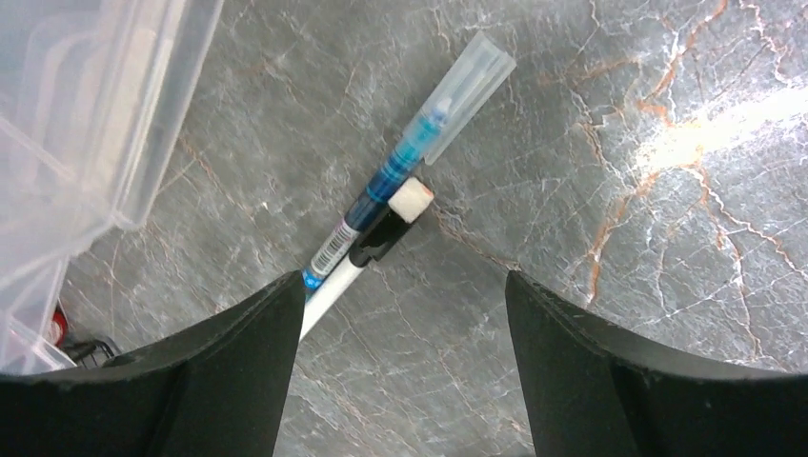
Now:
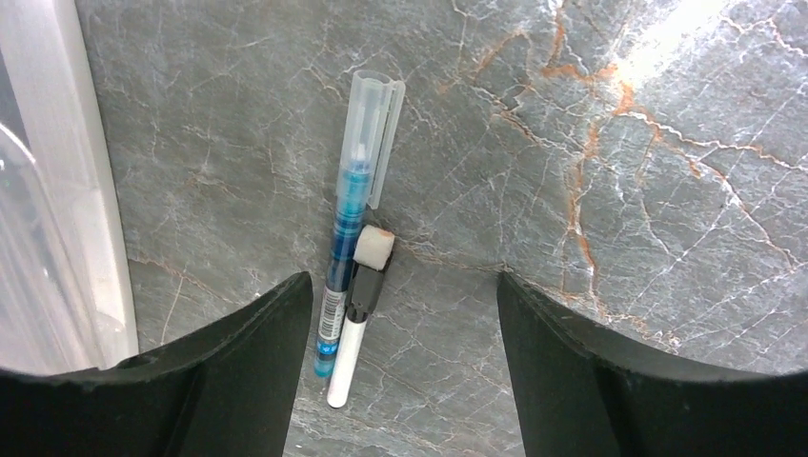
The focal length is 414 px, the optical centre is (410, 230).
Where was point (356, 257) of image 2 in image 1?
[391, 202]
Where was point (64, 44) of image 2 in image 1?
out of view
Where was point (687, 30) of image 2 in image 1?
[771, 119]
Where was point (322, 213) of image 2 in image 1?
[372, 150]
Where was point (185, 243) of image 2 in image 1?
[217, 125]
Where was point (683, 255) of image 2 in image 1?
[673, 313]
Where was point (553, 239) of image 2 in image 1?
[571, 256]
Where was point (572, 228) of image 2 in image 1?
[592, 252]
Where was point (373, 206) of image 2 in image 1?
[429, 161]
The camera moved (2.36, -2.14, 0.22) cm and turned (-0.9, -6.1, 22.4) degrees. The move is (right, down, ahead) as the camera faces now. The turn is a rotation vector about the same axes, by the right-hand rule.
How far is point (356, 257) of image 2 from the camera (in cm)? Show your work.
Same point in image 1: (391, 202)
Lens distortion: small
Corrected for the turn = (391, 202) rotated by (0.9, 6.1, -22.4) degrees = (423, 196)
Disparity in x = 423 - 356 = 67 px
Pixels from centre = 423 - 410 = 13 px
Depth = (focal length × move right - pixels from centre × move ahead) / disparity = (414 × 2.36 - 13 × 0.22) / 67 = (977.04 - 2.86) / 67 = 974.18 / 67 = 14.5 cm
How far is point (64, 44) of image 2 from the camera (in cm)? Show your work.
Same point in image 1: out of view, so can't triangulate
Depth ≈ 12.8 cm
